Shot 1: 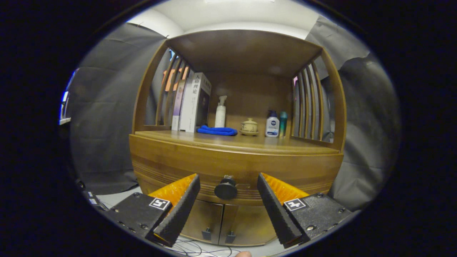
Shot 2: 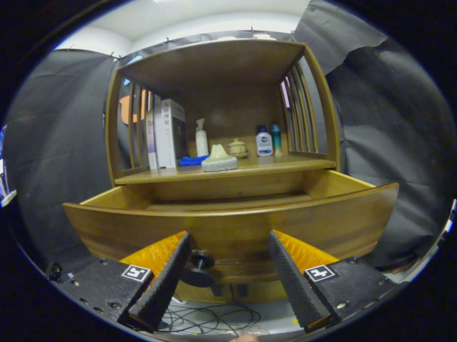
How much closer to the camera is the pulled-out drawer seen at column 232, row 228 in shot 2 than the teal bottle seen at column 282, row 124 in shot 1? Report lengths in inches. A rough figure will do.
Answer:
15 inches.
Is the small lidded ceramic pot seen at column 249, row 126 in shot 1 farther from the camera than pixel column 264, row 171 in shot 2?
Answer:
Yes.
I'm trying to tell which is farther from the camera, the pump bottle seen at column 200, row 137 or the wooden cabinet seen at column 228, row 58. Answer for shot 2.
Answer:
The pump bottle.
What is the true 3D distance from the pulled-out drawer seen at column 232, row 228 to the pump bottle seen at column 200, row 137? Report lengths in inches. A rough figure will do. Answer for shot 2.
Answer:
20 inches.
